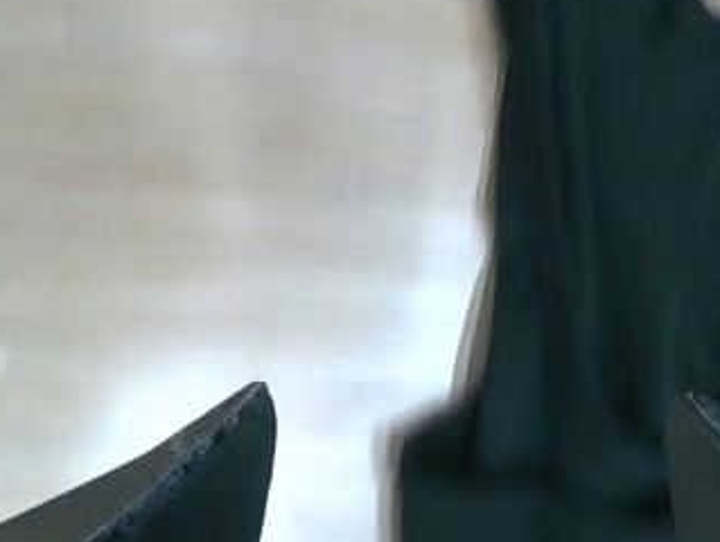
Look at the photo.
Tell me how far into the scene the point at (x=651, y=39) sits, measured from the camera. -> Roughly 10.3 in.
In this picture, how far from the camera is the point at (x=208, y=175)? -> The point at (x=208, y=175) sits about 9.3 in away.
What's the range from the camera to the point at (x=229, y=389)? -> The camera is 9.7 in from the point at (x=229, y=389).
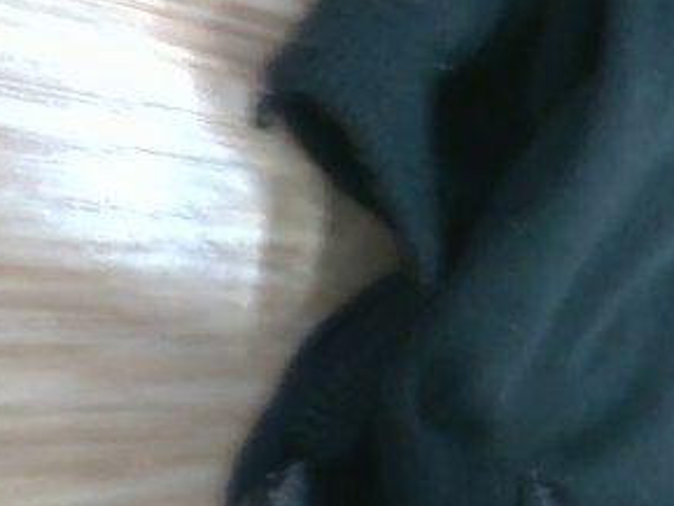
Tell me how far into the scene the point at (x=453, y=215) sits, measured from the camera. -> Roughly 5.8 in.
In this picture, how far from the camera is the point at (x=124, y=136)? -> The point at (x=124, y=136) sits about 4.8 in away.
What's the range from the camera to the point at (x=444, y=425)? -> The camera is 6.0 in from the point at (x=444, y=425).
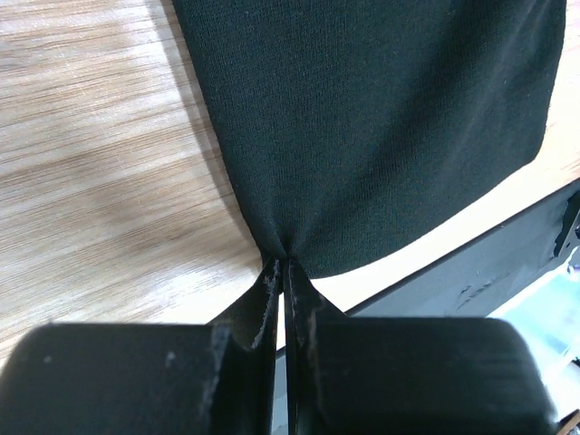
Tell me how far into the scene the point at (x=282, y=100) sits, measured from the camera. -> Roughly 4.7 in.
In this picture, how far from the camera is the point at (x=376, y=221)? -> The point at (x=376, y=221) sits about 6.7 in away.
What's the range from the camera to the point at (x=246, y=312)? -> The camera is 3.4 in from the point at (x=246, y=312).
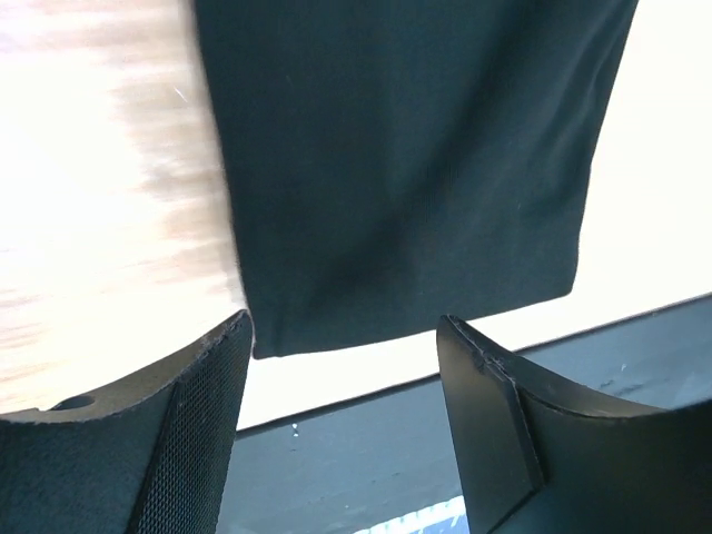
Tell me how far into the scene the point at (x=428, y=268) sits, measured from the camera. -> Roughly 8.0 in.
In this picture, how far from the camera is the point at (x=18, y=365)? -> The point at (x=18, y=365) sits about 6.6 in away.
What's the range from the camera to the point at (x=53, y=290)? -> The camera is 6.3 in from the point at (x=53, y=290).
